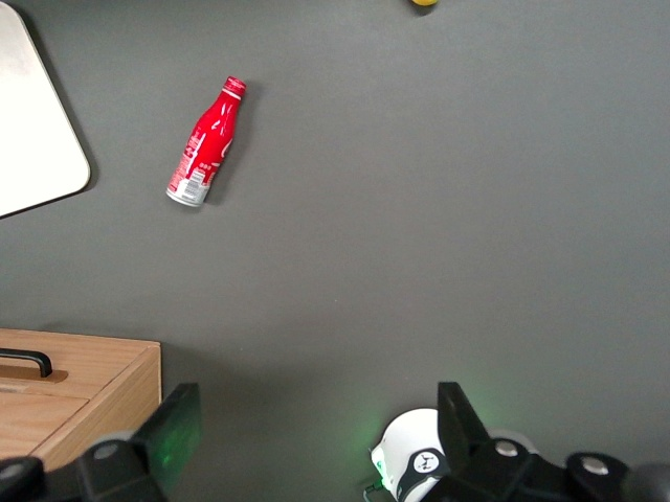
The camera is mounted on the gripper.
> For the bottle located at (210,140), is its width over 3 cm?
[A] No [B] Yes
B
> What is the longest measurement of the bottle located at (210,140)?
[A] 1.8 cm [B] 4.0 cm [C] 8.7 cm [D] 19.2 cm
D
